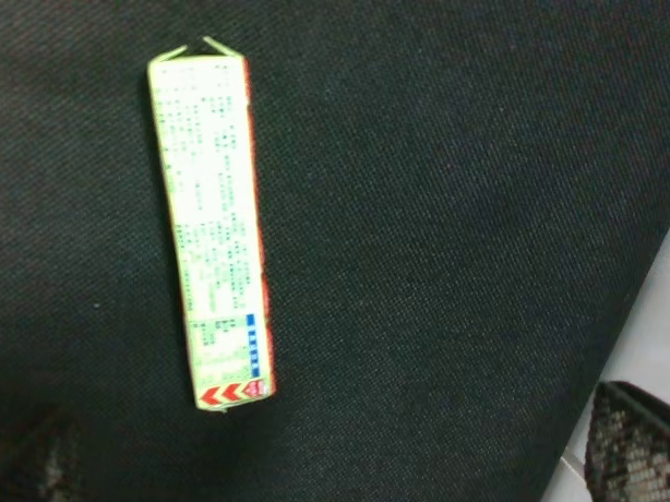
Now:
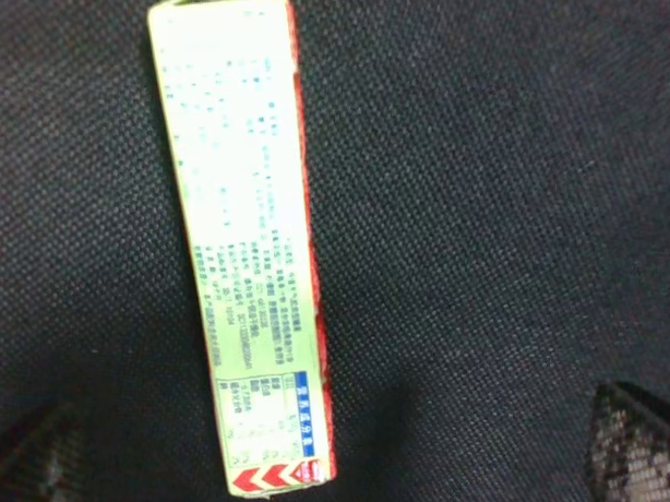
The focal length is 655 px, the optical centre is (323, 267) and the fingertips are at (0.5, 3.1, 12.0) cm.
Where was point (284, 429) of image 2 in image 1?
[238, 357]
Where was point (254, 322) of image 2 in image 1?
[218, 278]
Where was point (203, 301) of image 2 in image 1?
[181, 264]
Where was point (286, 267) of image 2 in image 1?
[241, 238]
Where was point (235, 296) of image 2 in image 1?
[205, 260]
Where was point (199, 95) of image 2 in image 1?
[182, 120]
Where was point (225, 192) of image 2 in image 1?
[199, 187]
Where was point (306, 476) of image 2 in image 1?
[253, 392]
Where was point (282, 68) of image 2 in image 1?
[239, 102]
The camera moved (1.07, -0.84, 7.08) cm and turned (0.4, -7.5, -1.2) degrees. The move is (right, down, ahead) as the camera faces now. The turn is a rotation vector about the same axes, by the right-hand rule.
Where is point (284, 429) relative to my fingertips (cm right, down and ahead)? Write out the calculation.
Match in image 1: (238, 357)
Lens distortion: small
Corrected for the turn = (238, 357) rotated by (-0.4, 7.5, 1.2) degrees = (322, 360)
Parallax in y = 360 − 429 = -69 px
Pixels from centre = 360 − 267 = 93 px
Depth = (focal length × move down − pixels from centre × move ahead) ÷ parallax = (655 × (-0.84) − 93 × 7.08) ÷ (-69) = (-550.2 − 658.44) ÷ (-69) = -1208.64 ÷ (-69) = 17.5 cm
Right of the camera = (x − centre x) × depth ÷ focal length = (284 − 323) × 17.5 ÷ 655 = -1.0 cm
Down from the camera = (y − centre y) × depth ÷ focal length = (429 − 267) × 17.5 ÷ 655 = 4.3 cm
From the fingertips = (right, down, depth) − fingertips = (-1.0, 4.3, 17.5) − (0.5, 3.1, 12.0) = (-1.5, 1.2, 5.5) cm
Would the fingertips close on that exact spot? no
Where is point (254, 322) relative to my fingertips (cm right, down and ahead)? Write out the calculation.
Match in image 1: (218, 278)
Lens distortion: small
Corrected for the turn = (218, 278) rotated by (-0.4, 7.5, 1.2) degrees = (304, 281)
Parallax in x = 304 − 254 = 50 px
Pixels from centre = 304 − 323 = -19 px
Depth = (focal length × move right − pixels from centre × move ahead) ÷ parallax = (655 × 1.07 − (-19) × 7.08) ÷ 50 = (700.85 − (-134.52)) ÷ 50 = 835.37 ÷ 50 = 16.7 cm
Right of the camera = (x − centre x) × depth ÷ focal length = (254 − 323) × 16.7 ÷ 655 = -1.8 cm
Down from the camera = (y − centre y) × depth ÷ focal length = (322 − 267) × 16.7 ÷ 655 = 1.4 cm
From the fingertips = (right, down, depth) − fingertips = (-1.8, 1.4, 16.7) − (0.5, 3.1, 12.0) = (-2.3, -1.7, 4.7) cm
Would the fingertips close on that exact spot? no
